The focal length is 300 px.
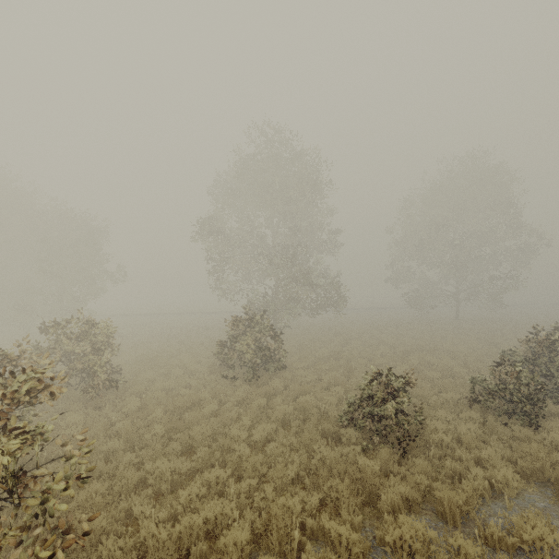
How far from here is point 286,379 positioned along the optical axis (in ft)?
46.0

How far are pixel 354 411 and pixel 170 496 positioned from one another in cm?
553

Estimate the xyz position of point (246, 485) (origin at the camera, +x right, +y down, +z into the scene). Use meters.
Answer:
(-0.73, 4.63, 6.75)

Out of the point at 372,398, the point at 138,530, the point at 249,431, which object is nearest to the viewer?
the point at 138,530

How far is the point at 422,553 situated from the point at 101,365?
1156 cm

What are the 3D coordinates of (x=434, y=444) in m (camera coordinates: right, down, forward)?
(4.33, 4.57, 8.29)

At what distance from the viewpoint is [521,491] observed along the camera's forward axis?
6714 mm

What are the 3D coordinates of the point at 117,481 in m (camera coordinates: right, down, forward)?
(-3.70, 4.63, 6.89)

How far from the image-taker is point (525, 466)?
7.25 m

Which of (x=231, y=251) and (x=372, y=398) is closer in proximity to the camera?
(x=372, y=398)

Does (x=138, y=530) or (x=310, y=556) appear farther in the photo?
(x=138, y=530)

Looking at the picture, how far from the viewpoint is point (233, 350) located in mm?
14237

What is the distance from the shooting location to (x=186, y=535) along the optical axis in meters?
5.41

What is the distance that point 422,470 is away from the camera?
24.1 feet

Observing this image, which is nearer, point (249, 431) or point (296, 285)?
point (249, 431)

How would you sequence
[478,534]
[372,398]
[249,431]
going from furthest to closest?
[249,431] > [372,398] > [478,534]

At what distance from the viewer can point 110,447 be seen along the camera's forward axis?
8321mm

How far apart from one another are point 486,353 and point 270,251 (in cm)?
1791

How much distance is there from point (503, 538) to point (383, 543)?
2052 millimetres

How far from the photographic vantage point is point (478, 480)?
6.66m
